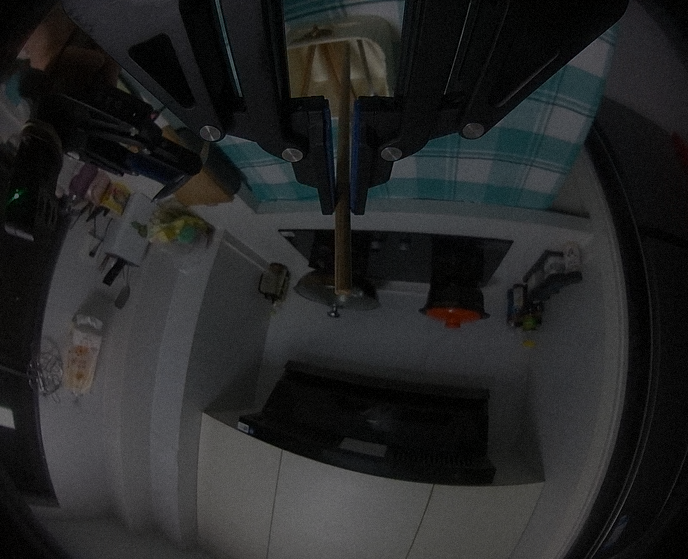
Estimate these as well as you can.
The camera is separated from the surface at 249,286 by 1126 millimeters.
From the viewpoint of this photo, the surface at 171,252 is 799 millimeters away.
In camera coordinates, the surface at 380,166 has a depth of 89 millimeters.
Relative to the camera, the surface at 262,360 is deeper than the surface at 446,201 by 607 millimeters.
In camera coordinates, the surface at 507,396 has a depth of 883 millimeters.
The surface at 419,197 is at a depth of 647 millimeters.
